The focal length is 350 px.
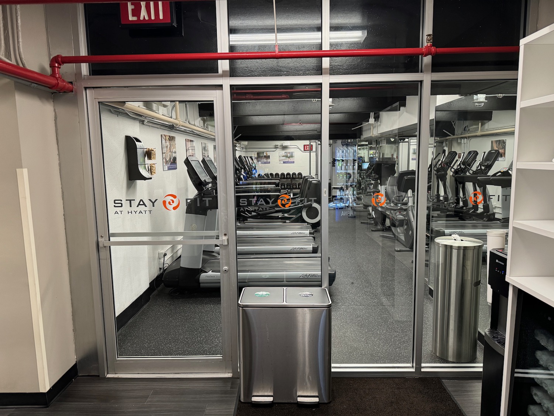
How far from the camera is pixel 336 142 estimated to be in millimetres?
2766

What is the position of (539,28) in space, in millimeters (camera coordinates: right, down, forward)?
(1887, -1286, 2533)

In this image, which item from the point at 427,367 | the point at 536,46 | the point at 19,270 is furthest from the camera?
the point at 427,367

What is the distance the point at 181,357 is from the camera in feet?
9.57

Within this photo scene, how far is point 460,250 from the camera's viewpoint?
2867 millimetres

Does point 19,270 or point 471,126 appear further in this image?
point 471,126

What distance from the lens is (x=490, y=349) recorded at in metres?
2.14

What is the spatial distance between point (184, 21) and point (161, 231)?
1605 millimetres

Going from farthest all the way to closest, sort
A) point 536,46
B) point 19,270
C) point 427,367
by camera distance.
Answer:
point 427,367, point 19,270, point 536,46

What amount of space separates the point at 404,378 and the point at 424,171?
164cm

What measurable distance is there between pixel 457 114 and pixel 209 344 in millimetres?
2842

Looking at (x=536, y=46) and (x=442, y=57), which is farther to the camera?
(x=442, y=57)

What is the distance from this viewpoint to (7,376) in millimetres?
2480

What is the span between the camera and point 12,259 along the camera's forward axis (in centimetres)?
239

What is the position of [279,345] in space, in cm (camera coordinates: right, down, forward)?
(2, 97, 248)

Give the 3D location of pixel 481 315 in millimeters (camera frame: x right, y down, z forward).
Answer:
(2001, 1054, 3459)

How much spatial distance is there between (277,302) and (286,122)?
1.43 metres

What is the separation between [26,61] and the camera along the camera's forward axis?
7.68ft

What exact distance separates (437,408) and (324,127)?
214 centimetres

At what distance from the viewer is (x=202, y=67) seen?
2672 millimetres

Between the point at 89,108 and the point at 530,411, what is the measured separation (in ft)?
11.2

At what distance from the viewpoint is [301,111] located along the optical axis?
282 cm

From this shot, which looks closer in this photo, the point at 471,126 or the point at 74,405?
the point at 74,405
